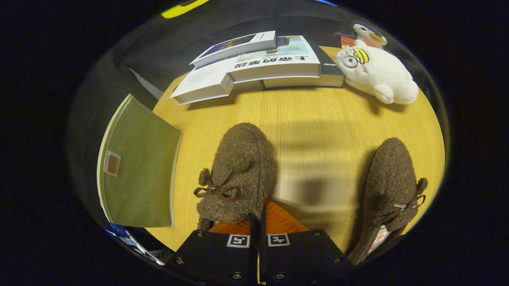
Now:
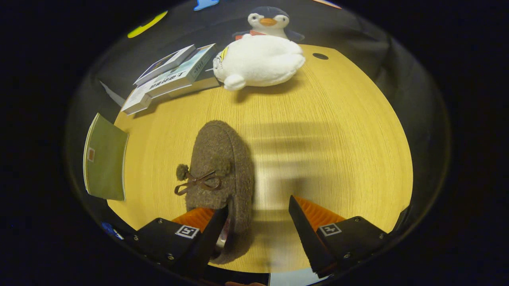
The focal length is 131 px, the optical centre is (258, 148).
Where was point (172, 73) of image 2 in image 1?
[276, 54]
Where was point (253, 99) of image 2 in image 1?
[386, 114]
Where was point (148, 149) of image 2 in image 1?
hidden
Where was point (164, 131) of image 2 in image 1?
[273, 137]
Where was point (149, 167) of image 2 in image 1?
hidden
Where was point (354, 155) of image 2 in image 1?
out of view
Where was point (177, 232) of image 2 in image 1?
on the gripper
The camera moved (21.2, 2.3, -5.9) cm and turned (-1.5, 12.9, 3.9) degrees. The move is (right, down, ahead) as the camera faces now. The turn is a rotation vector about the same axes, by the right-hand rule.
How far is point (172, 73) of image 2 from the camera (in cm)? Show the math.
Same point in image 1: (276, 54)
Lens distortion: too large to triangulate
Depth by eye ≈ 24.0 cm
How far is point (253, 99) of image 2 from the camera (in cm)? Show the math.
Same point in image 1: (386, 114)
Lens distortion: too large to triangulate
Depth by eye ≈ 25.9 cm
